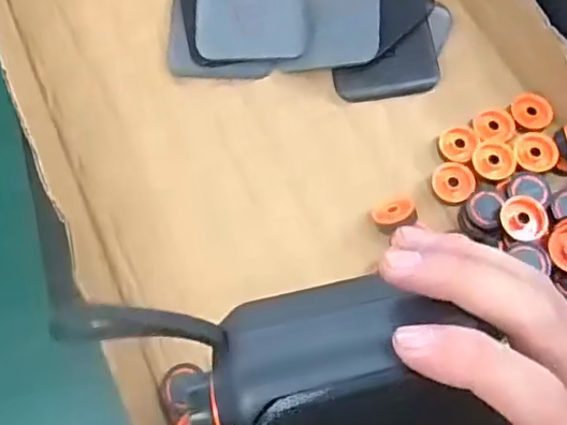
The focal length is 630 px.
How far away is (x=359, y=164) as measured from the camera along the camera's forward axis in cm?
41.5

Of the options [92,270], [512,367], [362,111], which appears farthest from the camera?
[362,111]

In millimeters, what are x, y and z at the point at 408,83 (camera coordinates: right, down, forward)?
(85, -89, 423)

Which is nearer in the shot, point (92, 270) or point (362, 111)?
point (92, 270)

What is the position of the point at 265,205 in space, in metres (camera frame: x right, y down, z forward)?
(-0.011, -0.006, 0.408)

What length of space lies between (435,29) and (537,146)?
4.29 inches

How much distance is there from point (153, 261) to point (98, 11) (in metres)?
0.192

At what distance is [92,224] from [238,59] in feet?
0.478

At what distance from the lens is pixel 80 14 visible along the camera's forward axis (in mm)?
444

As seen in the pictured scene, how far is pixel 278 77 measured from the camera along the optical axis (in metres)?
0.431

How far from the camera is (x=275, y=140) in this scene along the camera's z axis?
16.59 inches

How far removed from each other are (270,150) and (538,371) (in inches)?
10.32

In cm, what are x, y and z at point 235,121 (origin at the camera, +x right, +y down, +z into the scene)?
(-3.2, -6.2, 42.4)

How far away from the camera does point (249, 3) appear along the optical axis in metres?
0.431

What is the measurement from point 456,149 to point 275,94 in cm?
12.6

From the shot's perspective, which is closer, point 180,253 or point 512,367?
point 512,367

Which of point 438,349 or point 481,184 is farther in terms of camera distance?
point 481,184

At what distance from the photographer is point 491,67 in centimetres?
42.7

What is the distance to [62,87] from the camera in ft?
1.388

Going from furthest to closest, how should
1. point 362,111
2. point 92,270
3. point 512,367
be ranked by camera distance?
point 362,111
point 92,270
point 512,367

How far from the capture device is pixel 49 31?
17.21 inches

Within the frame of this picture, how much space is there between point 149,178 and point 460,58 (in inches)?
8.88

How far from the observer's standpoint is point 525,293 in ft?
0.648
